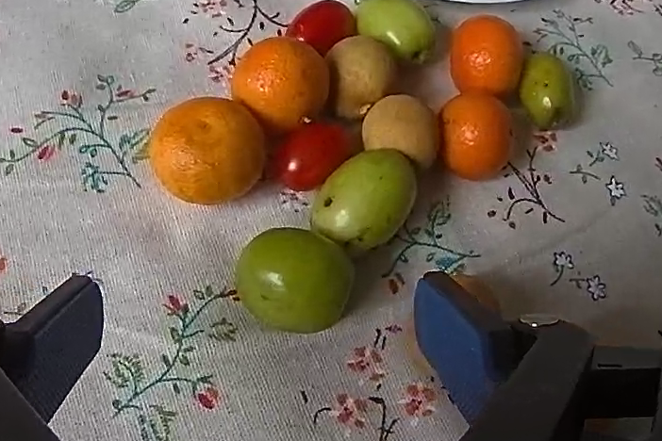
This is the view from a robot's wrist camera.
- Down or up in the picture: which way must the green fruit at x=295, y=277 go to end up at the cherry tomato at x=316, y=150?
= up
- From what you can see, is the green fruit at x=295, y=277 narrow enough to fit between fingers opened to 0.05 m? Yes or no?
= yes
